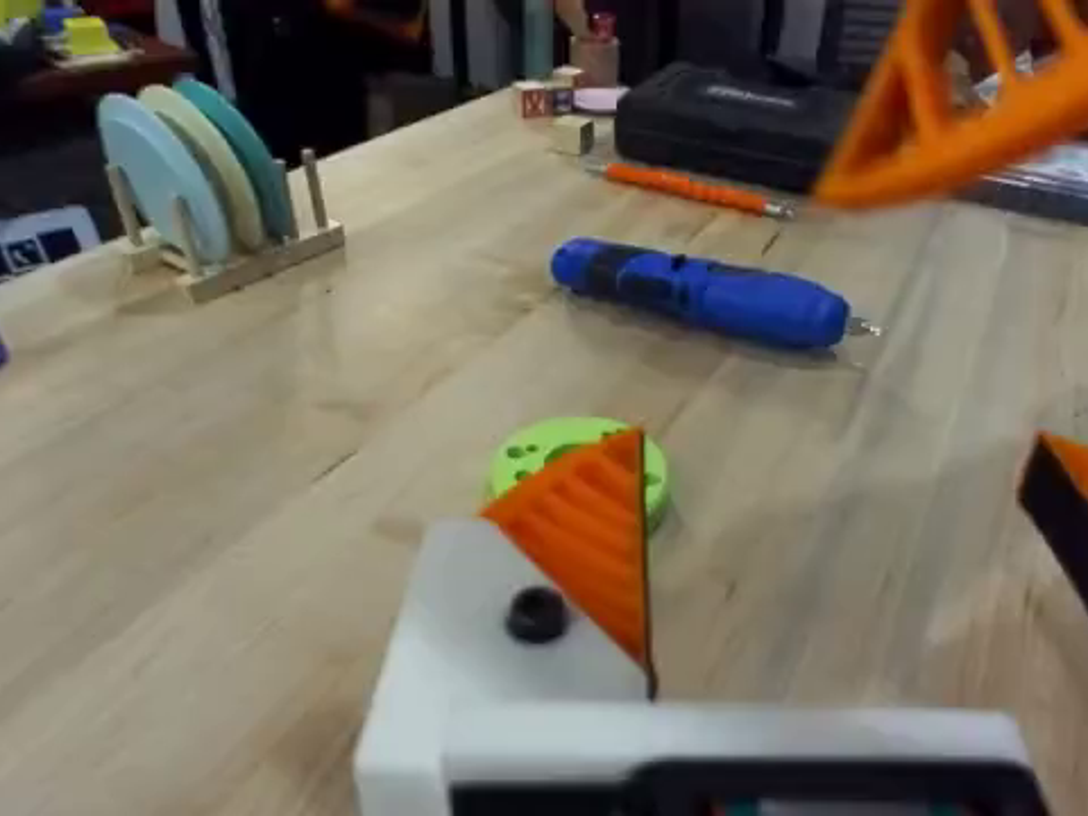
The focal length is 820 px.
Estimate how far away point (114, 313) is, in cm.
53.3
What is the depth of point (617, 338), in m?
0.548
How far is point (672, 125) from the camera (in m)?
0.789
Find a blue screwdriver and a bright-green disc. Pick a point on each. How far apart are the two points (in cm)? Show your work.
Blue screwdriver: pixel (771, 307), depth ≈ 52.7 cm
Bright-green disc: pixel (558, 429), depth ≈ 43.3 cm
Gap across the image ≈ 14.8 cm
Depth gap = 52.7 - 43.3 = 9.4 cm
Straight-line distance = √(gap across the image² + depth gap²) = √(14.8² + 9.4²) = 17.5 cm
